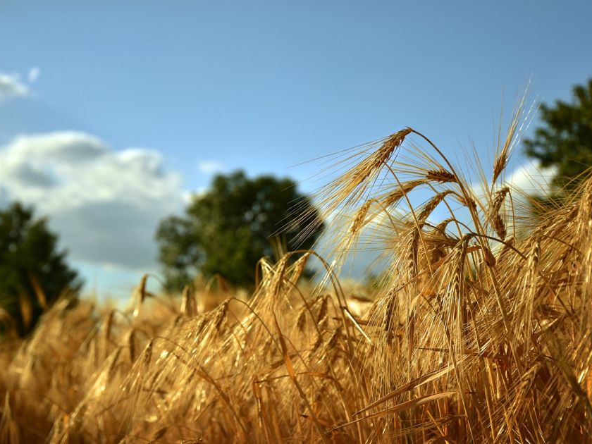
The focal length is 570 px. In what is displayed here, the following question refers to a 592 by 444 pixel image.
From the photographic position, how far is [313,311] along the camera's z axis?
216 cm

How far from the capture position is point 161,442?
1999 millimetres

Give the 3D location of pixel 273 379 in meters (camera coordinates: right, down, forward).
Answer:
(-0.07, 0.49, 1.77)

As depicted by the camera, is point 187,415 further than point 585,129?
No

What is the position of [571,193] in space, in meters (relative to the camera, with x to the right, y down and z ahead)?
(0.84, -0.09, 1.76)

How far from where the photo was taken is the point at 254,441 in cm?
190

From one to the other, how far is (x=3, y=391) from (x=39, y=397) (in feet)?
0.79

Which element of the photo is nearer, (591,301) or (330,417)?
(591,301)

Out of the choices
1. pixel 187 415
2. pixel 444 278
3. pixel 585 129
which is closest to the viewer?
pixel 444 278

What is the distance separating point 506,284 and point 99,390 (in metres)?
1.83

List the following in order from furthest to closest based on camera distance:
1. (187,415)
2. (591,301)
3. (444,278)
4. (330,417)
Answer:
(187,415) → (330,417) → (444,278) → (591,301)

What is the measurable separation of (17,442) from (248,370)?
6.46 ft

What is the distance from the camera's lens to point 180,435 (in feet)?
7.40

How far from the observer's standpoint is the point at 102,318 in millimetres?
3930

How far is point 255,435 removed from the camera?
1.90 meters

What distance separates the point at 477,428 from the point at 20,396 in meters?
3.30

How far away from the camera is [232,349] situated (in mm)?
1986

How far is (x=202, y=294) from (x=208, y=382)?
3.20 meters

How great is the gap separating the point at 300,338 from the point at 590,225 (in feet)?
3.82

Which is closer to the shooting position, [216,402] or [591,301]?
[591,301]

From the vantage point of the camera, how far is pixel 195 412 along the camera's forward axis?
7.24 feet

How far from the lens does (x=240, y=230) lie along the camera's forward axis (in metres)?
23.6

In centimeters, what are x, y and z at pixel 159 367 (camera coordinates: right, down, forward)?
(-51, 55, 215)
